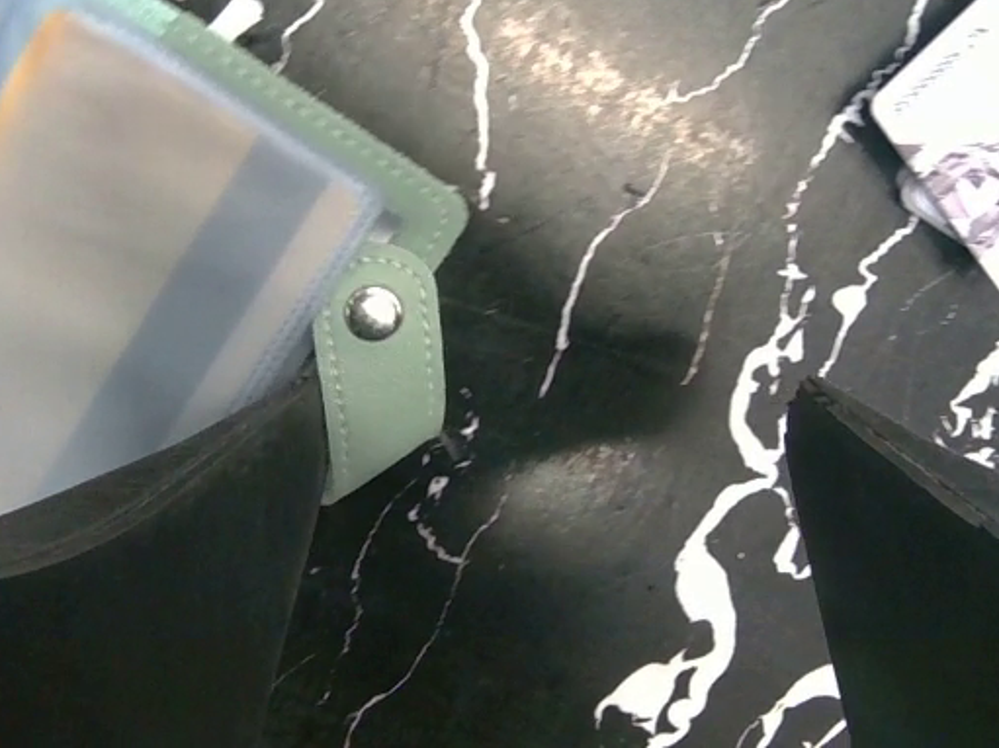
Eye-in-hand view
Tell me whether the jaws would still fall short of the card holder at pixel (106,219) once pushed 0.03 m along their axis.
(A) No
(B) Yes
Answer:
A
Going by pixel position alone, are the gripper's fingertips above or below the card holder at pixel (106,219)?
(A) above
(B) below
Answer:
B
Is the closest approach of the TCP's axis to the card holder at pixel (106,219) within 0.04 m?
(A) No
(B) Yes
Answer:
A
